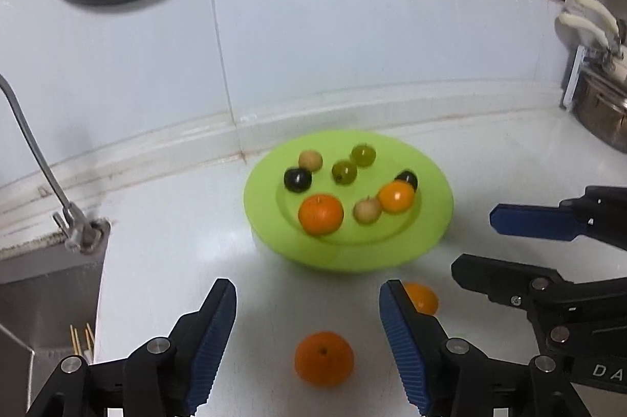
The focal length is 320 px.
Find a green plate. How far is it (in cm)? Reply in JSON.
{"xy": [397, 238], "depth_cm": 28.0}
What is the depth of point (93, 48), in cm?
26.4
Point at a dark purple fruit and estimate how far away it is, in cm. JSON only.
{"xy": [298, 178], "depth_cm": 32.7}
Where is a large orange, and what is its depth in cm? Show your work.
Position in the image: (394, 197)
Endpoints: (390, 182), (404, 211)
Apparent span = √((404 − 390)² + (211 − 182)²) = 32 px
Real span ≈ 3.2 cm
Distance = focal length × real span ÷ apparent span = 320 × 3.2 ÷ 32 = 32.0 cm
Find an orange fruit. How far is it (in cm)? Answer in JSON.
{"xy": [324, 355], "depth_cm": 18.3}
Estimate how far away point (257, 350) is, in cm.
22.0
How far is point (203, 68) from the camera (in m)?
0.330
